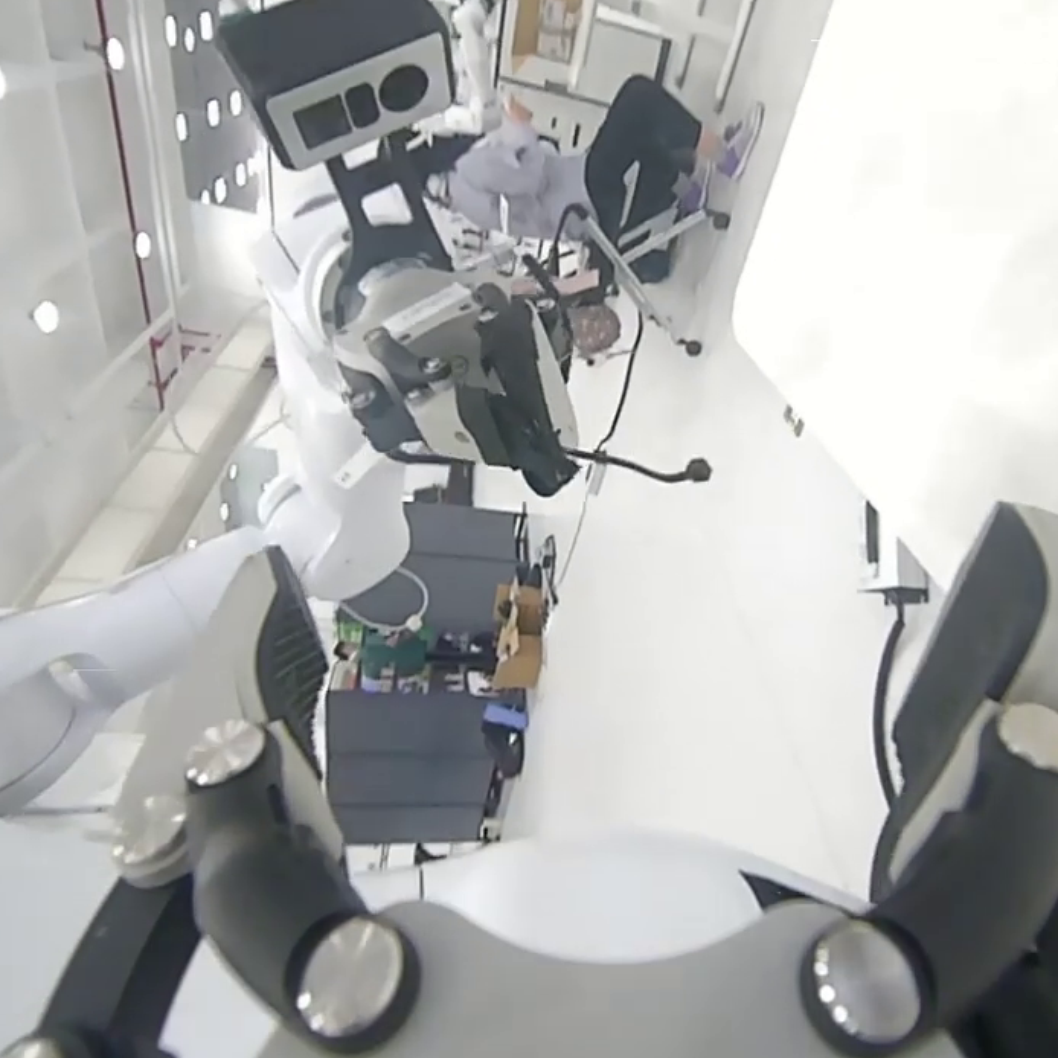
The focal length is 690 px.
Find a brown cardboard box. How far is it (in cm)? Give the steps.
Pixel: (517, 648)
Endpoints: (517, 688), (521, 586)
Apparent span = sqrt((521 - 517)^2 + (688 - 586)^2) = 102 px
Physical span: about 70.1 cm
Distance = focal length * physical span / apparent span = 690 * 70.1 / 102 = 474.2 cm
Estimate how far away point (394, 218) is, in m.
0.303
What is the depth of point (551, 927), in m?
0.357
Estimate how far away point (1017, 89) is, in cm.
36.4
